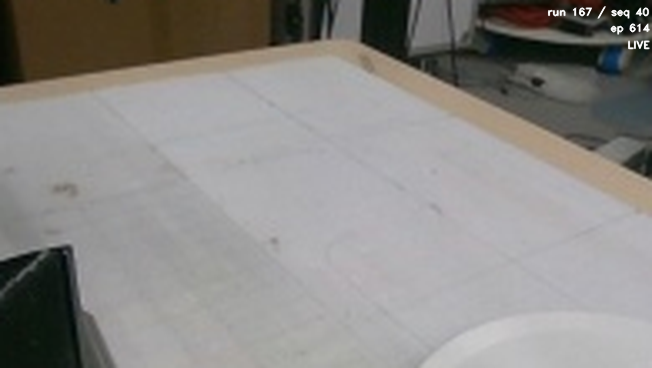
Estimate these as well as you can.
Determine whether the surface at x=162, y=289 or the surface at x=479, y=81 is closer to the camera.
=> The surface at x=162, y=289
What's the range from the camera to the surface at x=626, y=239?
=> 0.472 m
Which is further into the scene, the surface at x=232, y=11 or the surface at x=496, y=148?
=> The surface at x=232, y=11
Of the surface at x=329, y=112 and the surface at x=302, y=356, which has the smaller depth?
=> The surface at x=302, y=356
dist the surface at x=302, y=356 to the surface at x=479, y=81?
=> 2.551 m
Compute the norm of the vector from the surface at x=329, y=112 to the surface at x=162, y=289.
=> 0.292 m
